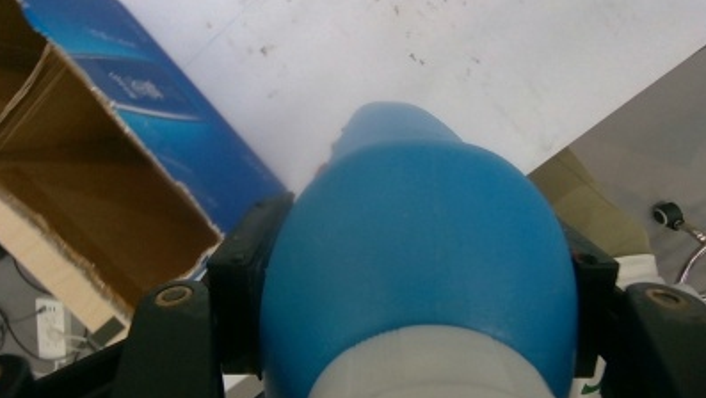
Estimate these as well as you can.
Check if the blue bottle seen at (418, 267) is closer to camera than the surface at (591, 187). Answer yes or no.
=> Yes
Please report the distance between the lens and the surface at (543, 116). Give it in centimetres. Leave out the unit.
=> 38.5
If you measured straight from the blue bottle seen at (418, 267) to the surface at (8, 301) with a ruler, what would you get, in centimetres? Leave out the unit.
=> 177.2
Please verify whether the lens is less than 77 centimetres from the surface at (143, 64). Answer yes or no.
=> Yes
